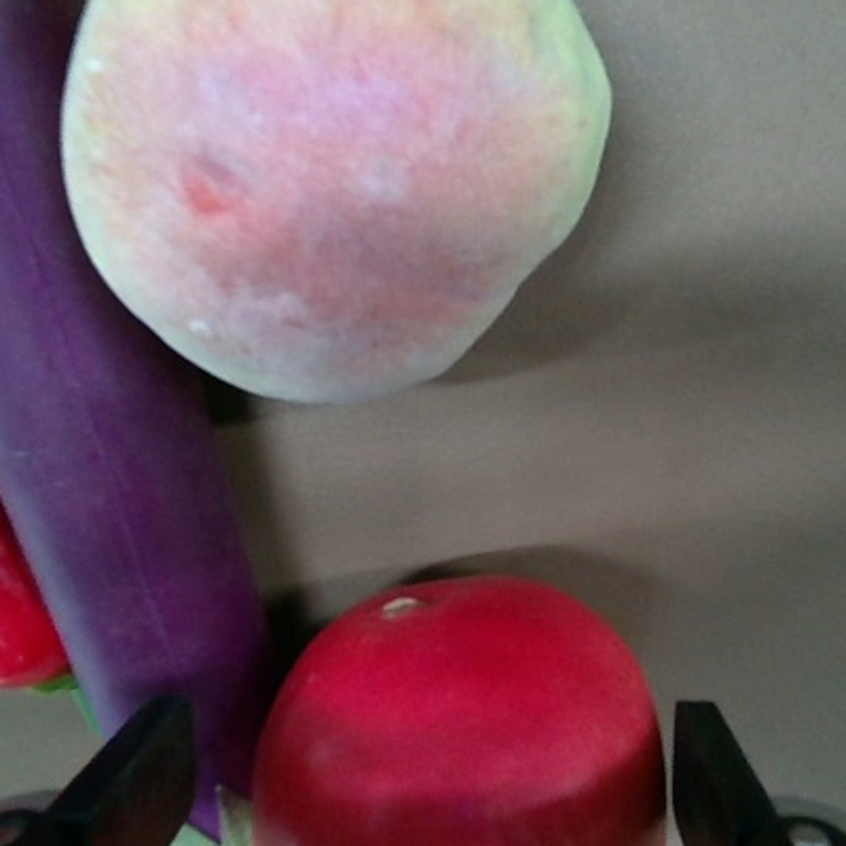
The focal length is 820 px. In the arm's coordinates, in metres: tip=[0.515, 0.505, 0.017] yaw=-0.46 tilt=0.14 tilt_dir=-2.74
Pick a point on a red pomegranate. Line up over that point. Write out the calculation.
Red pomegranate: at (455, 756)
Where the gripper would land: (440, 720)
Offset right in the picture ≈ 0.008 m
Offset up in the picture ≈ 0.016 m (measured parallel to the ground, though from here the point appears below the landing spot)
Picture right, in the arm's axes = (cos(yaw), sin(yaw)) = (cos(-0.46), sin(-0.46)) = (0.896, -0.444)
Picture up, in the arm's axes = (-sin(yaw), cos(yaw)) = (0.444, 0.896)
Move = offset right × picture right + offset up × picture up = 0.008 × (0.896, -0.444) + 0.016 × (0.444, 0.896) = (0.014, 0.011) m
Goal = tip + move = (0.515, 0.505) + (0.014, 0.011) = (0.529, 0.516) m
Distance to move = √(0.014² + 0.011²) = 0.018 m
Lined up already (within 0.02 m)? 0.018 < 0.02, so yes
